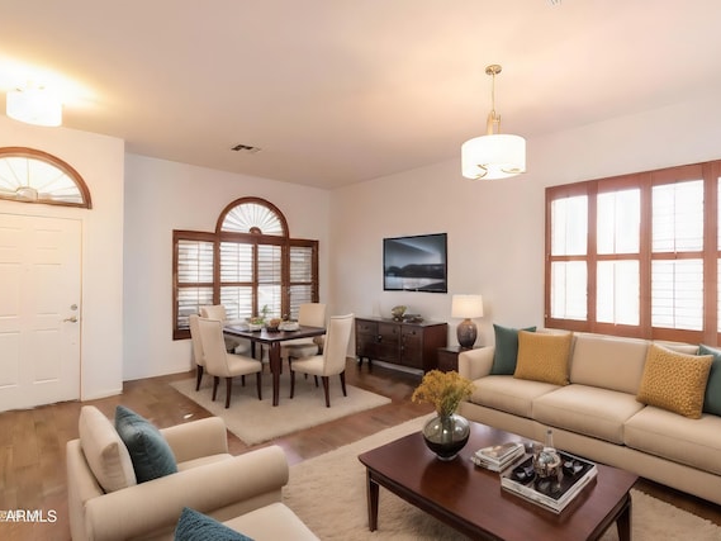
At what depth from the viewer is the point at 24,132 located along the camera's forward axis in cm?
419

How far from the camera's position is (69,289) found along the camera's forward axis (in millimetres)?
4426

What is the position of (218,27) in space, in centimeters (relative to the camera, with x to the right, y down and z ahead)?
(-89, -152, 252)

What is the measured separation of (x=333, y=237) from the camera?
7.31 m

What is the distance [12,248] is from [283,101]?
10.4ft

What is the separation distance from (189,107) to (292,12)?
1.82 meters

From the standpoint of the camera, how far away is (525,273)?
449cm

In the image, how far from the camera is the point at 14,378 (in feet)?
13.6

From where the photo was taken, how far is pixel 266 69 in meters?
3.02

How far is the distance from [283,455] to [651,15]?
317 centimetres

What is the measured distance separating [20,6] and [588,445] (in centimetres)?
455

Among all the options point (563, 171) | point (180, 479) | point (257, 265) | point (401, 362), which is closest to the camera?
point (180, 479)

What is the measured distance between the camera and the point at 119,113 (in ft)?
12.8

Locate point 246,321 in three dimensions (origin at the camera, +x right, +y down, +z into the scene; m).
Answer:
(-1.57, 0.70, 5.53)

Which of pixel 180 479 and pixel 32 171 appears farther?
pixel 32 171

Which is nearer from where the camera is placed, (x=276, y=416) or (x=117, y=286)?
(x=276, y=416)

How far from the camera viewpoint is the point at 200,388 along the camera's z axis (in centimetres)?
486

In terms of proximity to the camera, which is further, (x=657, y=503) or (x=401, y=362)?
(x=401, y=362)

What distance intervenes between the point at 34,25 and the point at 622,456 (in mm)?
4698

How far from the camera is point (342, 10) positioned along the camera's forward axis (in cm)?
232

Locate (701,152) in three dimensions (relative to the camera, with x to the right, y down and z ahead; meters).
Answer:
(2.91, -1.01, 3.32)

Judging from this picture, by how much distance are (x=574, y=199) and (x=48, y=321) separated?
5681 millimetres

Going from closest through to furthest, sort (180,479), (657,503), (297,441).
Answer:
(180,479) < (657,503) < (297,441)
